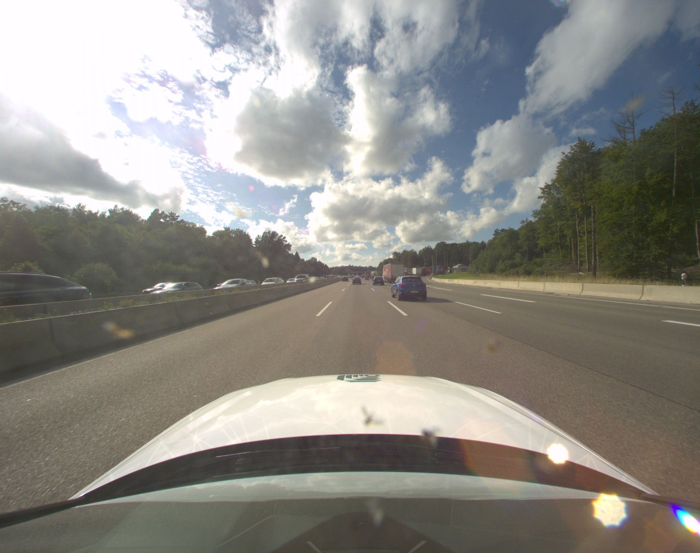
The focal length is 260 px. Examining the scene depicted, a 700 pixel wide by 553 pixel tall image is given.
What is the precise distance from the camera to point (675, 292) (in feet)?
39.2

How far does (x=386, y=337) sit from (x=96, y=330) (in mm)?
6794

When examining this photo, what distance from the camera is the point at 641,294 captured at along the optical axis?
13359 millimetres

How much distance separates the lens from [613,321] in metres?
8.05

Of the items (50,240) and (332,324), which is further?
(50,240)

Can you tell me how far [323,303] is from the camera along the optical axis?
1506 centimetres

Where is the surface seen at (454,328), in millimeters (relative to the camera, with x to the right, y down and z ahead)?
(2833, 1507, 7451)

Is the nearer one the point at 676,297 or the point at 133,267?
the point at 676,297

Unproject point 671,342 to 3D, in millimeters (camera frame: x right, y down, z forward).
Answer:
(6813, 1427, 5635)

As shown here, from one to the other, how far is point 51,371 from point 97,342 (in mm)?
1622

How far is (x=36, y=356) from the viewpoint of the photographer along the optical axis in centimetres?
480

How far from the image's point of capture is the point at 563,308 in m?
11.2

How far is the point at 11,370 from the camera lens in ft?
14.4

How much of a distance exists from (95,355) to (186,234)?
7656 cm

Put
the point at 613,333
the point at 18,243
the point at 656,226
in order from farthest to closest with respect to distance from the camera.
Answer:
the point at 18,243, the point at 656,226, the point at 613,333

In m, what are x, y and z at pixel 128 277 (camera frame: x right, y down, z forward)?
(-38.31, 0.44, 44.25)

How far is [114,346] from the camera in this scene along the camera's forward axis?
6129mm

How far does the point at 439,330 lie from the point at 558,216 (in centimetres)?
9627

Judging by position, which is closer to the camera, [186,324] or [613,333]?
[613,333]

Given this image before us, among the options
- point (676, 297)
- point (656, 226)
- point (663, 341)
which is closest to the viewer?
point (663, 341)

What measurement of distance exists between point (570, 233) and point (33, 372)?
98754 mm

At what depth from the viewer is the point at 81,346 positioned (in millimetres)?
5569

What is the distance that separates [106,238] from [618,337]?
6834cm
